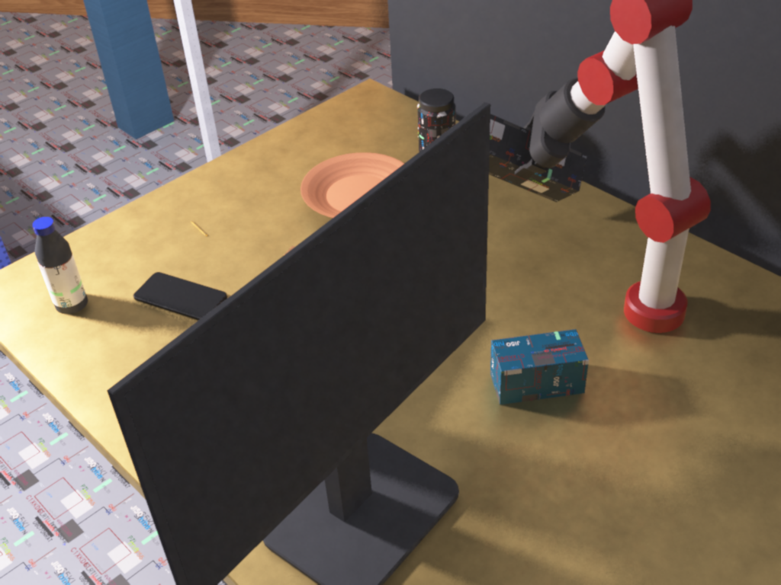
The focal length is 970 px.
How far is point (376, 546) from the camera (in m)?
1.19
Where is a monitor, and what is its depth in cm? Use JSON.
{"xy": [318, 384], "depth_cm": 102.2}
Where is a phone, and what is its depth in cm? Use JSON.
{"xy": [179, 295], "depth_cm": 156.4}
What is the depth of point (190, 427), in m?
0.88
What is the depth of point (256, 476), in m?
1.00
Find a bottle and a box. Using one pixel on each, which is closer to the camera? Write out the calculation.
Bottle: pixel (59, 268), depth ≈ 149.6 cm
Box: pixel (538, 366), depth ≈ 132.8 cm
Compare the depths: 132.8 < 149.6
Closer to the camera: box
